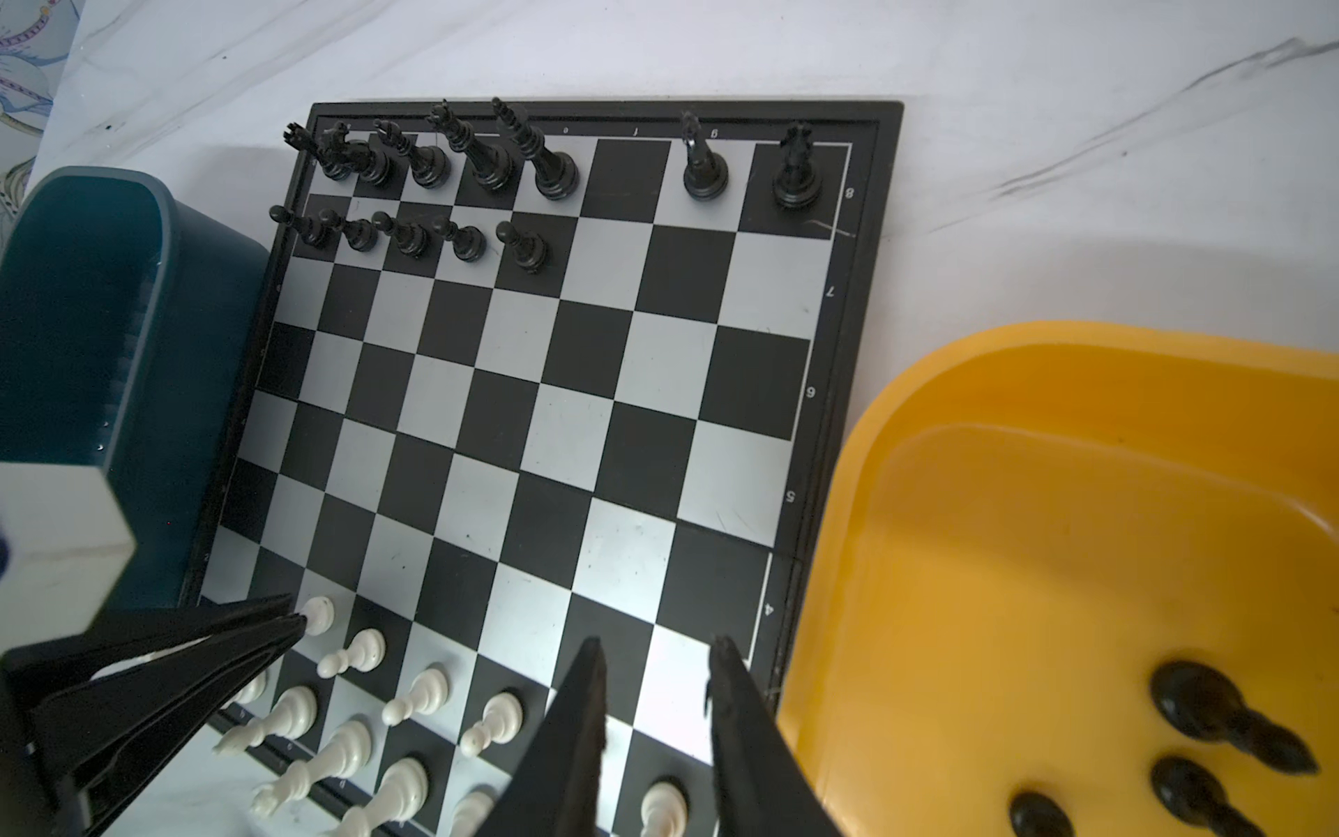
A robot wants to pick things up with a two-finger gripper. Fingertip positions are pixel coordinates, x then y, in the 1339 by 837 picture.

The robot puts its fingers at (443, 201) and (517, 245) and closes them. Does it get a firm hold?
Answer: No

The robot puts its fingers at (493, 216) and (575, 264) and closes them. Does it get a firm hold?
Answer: Yes

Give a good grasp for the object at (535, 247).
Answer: [[491, 260], [565, 242]]

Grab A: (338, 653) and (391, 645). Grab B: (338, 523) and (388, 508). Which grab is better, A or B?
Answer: A

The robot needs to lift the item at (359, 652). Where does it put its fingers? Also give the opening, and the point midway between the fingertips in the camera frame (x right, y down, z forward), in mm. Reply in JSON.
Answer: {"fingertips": [[335, 702], [394, 601]], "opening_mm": 51, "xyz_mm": [-127, 106, 207]}

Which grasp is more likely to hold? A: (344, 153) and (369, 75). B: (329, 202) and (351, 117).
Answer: B

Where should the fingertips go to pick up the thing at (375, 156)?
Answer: [[343, 193], [361, 124]]

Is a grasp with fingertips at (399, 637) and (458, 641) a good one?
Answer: No

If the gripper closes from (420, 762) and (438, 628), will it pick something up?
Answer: Yes

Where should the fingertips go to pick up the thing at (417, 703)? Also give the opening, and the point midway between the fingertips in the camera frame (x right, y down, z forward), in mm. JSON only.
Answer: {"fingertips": [[398, 690], [458, 695]], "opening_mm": 31, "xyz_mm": [-93, 115, 194]}

